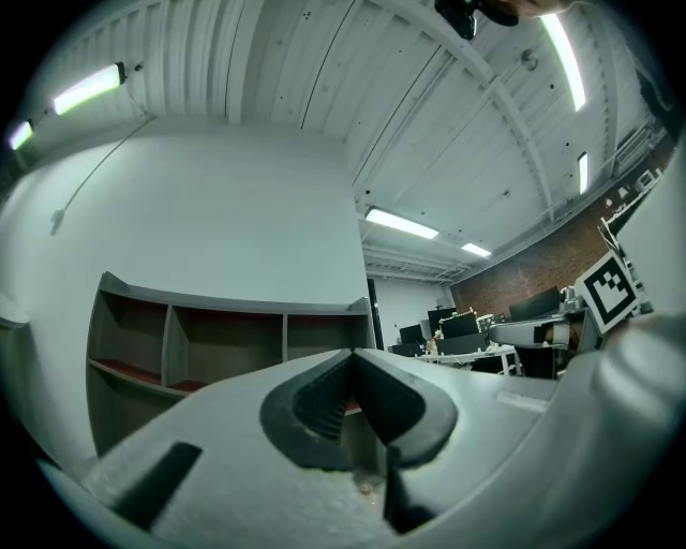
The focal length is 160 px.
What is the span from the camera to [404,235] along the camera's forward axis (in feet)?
8.986

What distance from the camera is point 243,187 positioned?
644 mm

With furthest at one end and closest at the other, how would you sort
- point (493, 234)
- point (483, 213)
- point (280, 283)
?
point (493, 234), point (483, 213), point (280, 283)

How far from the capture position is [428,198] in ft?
6.619

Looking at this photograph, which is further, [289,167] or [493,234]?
[493,234]

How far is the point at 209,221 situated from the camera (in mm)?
515

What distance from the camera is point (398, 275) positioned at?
3.941m

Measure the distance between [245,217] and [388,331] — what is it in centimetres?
355.1

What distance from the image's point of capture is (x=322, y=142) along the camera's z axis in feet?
3.701

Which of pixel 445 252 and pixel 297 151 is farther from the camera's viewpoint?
pixel 445 252

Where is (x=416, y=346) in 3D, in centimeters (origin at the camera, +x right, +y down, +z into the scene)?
(122.7, 129.3, 255.3)

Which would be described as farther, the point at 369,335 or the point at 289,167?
the point at 289,167

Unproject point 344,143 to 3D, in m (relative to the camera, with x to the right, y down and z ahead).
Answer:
(-0.013, -1.239, 1.303)

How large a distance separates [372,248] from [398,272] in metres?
1.508

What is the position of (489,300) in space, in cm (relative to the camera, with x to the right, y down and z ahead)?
(403.5, 78.7, 365.6)

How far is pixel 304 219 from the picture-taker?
2.324 ft

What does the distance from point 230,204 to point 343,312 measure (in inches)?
25.63

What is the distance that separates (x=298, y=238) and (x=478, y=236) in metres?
3.915

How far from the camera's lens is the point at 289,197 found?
727 mm

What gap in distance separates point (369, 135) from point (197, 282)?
67.92 inches

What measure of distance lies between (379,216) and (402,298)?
2.880 meters

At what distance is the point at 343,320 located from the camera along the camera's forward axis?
544 mm

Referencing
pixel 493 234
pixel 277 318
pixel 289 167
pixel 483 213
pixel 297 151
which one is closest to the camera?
pixel 277 318
